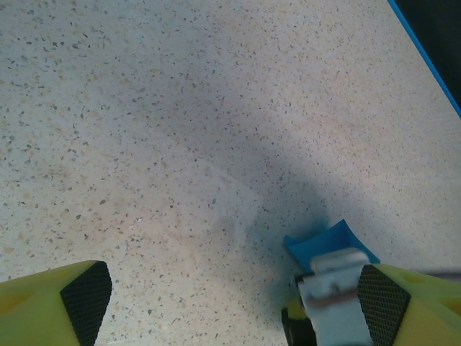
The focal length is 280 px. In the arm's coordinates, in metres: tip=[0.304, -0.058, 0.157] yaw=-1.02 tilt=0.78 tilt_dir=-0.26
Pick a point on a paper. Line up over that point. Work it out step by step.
Paper: at (328, 241)
Where the gripper would land: (124, 222)
Error right in the picture ≈ 0.216 m
Error up in the picture ≈ -0.036 m
Picture right, in the arm's axes = (cos(yaw), sin(yaw)) = (cos(-1.02), sin(-1.02)) = (0.523, -0.852)
Picture up, in the arm's axes = (-sin(yaw), cos(yaw)) = (0.852, 0.523)
Move = error right × picture right + error up × picture up = 0.216 × (0.523, -0.852) + (-0.036) × (0.852, 0.523) = (0.082, -0.203) m
Target = tip + move = (0.304, -0.058) + (0.082, -0.203) = (0.386, -0.261) m
Length of the move = √(0.082² + (-0.203)²) = 0.219 m
Already lined up (within 0.02 m)? 0.219 ≥ 0.02, so no
